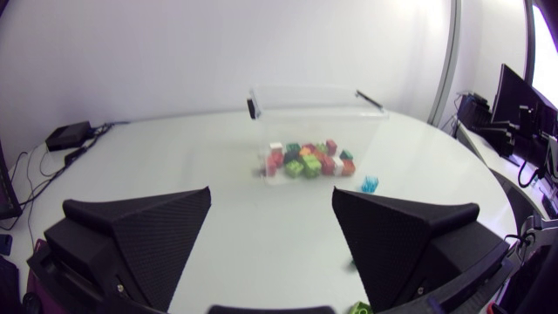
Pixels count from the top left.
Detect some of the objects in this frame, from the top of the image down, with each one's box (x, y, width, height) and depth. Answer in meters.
1. clear plastic box: [248, 85, 140, 100]; 0.358 m
2. red cube: [326, 140, 11, 16]; 0.389 m
3. white cube: [269, 142, 13, 12]; 0.367 m
4. red cube: [271, 153, 12, 15]; 0.386 m
5. green cube: [302, 154, 20, 24]; 0.420 m
6. red cube: [266, 155, 11, 22]; 0.403 m
7. white cube: [332, 156, 12, 20]; 0.433 m
8. red cube: [321, 156, 14, 19]; 0.426 m
9. green cube: [285, 160, 19, 18]; 0.412 m
10. red cube: [342, 160, 14, 16]; 0.445 m

